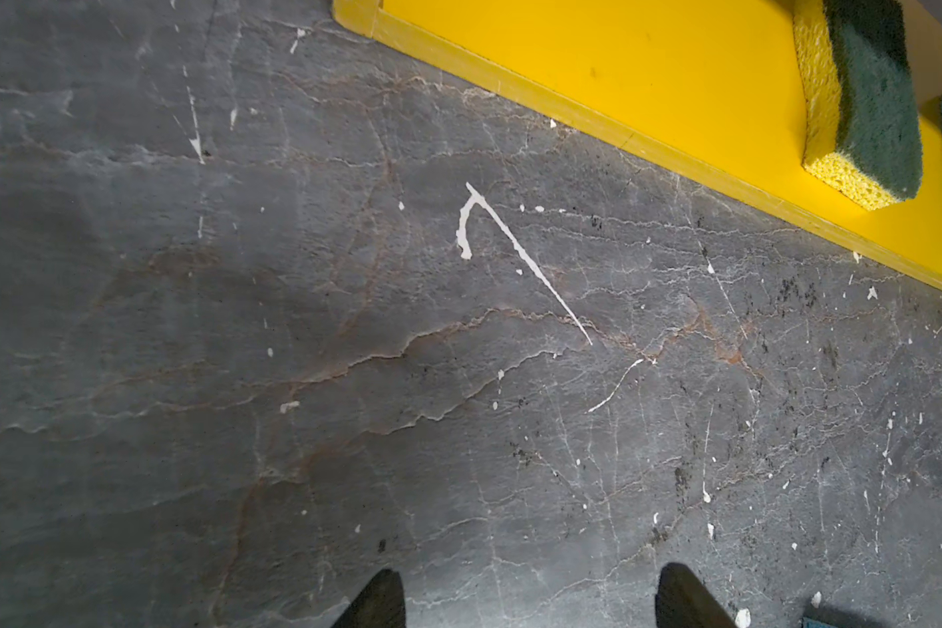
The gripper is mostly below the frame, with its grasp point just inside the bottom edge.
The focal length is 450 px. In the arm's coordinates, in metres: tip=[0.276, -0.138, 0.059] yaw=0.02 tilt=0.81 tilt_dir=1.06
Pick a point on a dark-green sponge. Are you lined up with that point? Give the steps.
Dark-green sponge: at (861, 89)
Where the gripper would land if lowered straight down: (458, 554)
Gap right in the picture: about 0.185 m
Gap up in the picture: about 0.191 m
Picture right, in the arm's axes = (cos(yaw), sin(yaw)) = (cos(0.02), sin(0.02)) = (1.000, 0.020)
Picture up, in the arm's axes = (-sin(yaw), cos(yaw)) = (-0.020, 1.000)
Move = gap right * picture right + gap up * picture up = 0.185 * (1.000, 0.020) + 0.191 * (-0.020, 1.000) = (0.181, 0.195) m
New position = tip + move = (0.276, -0.138) + (0.181, 0.195) = (0.457, 0.057) m
Length of the move = sqrt(0.181^2 + 0.195^2) = 0.266 m
Lined up (within 0.02 m)? 0.266 >= 0.02, so no
